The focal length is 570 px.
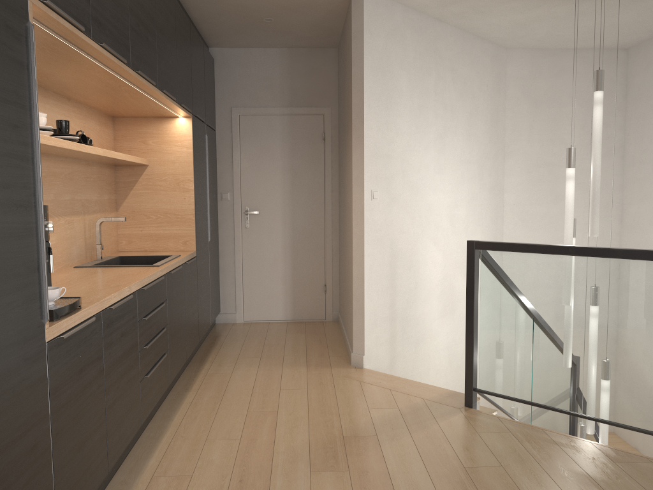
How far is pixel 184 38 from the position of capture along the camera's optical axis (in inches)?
160

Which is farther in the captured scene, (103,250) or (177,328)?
(103,250)

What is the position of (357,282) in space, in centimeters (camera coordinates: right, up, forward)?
(23, -28, 416)

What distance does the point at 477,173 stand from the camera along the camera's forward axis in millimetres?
5285

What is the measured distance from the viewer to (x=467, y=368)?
337 centimetres

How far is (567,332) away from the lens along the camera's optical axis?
2.98 meters

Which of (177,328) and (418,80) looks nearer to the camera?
(177,328)

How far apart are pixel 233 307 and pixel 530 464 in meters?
3.59

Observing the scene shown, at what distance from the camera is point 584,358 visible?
2.93 metres

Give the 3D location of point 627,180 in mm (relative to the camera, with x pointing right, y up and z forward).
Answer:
(3020, 644, 5680)

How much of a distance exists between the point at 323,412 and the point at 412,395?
62 centimetres

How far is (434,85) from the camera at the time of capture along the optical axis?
183 inches

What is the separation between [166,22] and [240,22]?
1274mm

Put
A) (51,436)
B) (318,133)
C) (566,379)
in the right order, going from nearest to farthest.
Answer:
(51,436) → (566,379) → (318,133)

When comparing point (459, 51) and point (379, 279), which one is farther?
point (459, 51)

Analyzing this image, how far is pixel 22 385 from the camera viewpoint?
65.2 inches

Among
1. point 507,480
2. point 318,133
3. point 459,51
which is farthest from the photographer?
point 318,133

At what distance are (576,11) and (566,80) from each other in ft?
4.14

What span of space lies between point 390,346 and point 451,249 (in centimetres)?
113

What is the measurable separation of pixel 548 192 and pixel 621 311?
3163 mm

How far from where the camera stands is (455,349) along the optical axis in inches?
203

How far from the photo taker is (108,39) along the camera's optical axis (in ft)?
8.02

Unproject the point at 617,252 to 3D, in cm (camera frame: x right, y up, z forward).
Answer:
(142, -4, 277)
